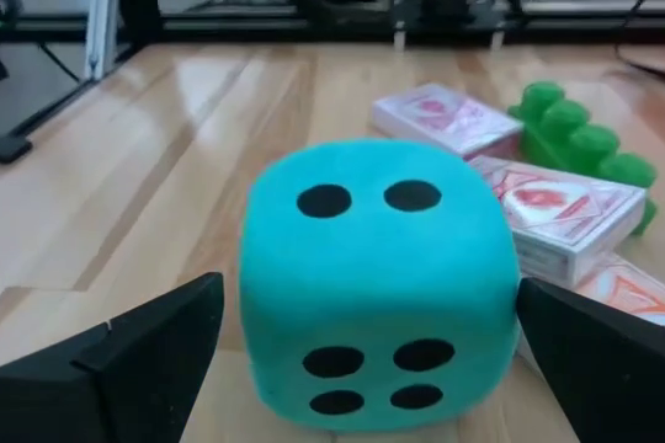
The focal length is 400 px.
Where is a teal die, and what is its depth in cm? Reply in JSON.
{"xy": [378, 277], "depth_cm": 10.2}
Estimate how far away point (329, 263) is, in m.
0.105
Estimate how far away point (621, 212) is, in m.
0.175
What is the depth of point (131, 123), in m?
0.337
